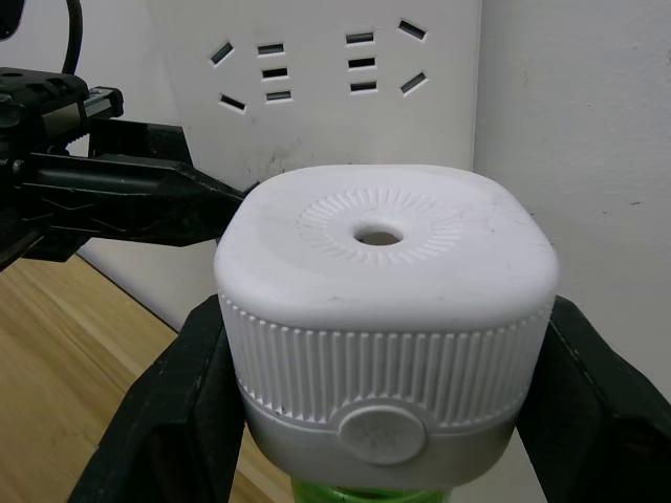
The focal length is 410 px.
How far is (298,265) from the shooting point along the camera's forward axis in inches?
2.47

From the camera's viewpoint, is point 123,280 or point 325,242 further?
point 123,280

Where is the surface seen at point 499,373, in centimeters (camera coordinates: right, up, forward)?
(2.5, -1.9, 6.2)

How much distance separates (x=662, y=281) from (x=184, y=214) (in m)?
0.17

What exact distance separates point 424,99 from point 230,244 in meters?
0.07

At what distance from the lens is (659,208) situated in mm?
137

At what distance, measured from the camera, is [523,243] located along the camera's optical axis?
0.227ft

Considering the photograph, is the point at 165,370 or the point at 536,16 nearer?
the point at 165,370

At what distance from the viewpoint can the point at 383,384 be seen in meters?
0.06

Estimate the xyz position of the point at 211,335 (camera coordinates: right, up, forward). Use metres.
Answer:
(-0.022, -0.015, 0.072)

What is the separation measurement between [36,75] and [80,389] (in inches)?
12.16

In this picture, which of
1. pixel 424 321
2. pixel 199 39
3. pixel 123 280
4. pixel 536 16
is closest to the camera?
pixel 424 321

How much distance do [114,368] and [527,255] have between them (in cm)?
39.9

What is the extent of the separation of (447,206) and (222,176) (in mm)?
75

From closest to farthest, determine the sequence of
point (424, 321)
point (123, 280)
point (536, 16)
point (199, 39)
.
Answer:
point (424, 321) → point (199, 39) → point (536, 16) → point (123, 280)

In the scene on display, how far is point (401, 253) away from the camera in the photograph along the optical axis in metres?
0.07

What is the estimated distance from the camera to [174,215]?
0.389ft

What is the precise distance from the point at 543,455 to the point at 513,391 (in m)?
0.02

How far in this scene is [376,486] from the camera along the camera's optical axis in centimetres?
7.1

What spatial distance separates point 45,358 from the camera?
1.226ft

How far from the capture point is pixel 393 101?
111 millimetres

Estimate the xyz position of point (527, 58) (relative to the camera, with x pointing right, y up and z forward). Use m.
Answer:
(0.065, 0.065, 0.136)

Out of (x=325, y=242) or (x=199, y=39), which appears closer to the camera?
(x=325, y=242)
